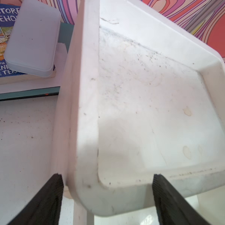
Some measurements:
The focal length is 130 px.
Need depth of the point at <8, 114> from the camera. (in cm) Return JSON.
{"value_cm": 27.8}
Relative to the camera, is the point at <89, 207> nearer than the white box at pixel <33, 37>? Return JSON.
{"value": true}
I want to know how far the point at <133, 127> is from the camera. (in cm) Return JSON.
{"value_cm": 13.6}
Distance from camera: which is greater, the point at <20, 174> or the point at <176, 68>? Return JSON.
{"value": "point at <20, 174>"}
